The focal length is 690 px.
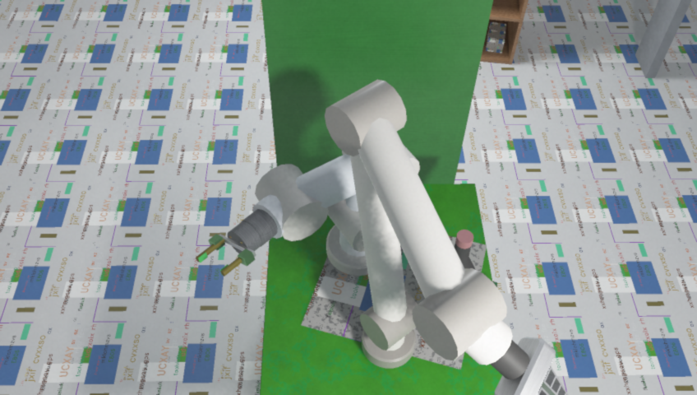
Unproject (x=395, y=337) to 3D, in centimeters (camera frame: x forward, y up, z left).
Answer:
(131.2, -26.5, -8.9)

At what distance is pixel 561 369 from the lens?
218.8 centimetres

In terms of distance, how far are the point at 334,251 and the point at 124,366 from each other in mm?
1006

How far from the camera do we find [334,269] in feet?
5.073

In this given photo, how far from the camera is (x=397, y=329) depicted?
51.53 inches

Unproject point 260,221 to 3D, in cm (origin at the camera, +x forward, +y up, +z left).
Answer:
(134.9, -4.7, 17.2)

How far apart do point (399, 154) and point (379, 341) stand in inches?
19.23

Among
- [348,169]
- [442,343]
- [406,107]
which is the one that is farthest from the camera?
[406,107]

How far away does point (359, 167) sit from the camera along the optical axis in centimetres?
106.8

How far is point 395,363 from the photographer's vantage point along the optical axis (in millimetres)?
1381

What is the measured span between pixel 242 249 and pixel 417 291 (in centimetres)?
41.3

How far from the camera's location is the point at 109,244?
8.055 ft

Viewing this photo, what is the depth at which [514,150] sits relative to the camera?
2.782 meters

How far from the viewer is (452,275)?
0.896 meters

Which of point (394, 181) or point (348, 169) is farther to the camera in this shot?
point (348, 169)

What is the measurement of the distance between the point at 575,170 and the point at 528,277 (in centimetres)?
56.5

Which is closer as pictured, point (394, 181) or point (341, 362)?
point (394, 181)

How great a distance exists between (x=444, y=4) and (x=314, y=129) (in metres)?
0.500

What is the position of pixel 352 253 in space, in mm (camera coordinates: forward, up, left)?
(1524, -124, -8)

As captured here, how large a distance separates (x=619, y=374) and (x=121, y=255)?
1.703m

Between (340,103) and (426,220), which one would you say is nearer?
(426,220)

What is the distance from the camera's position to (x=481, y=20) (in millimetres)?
1605

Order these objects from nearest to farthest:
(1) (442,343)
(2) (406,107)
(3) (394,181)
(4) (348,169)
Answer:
(1) (442,343) < (3) (394,181) < (4) (348,169) < (2) (406,107)
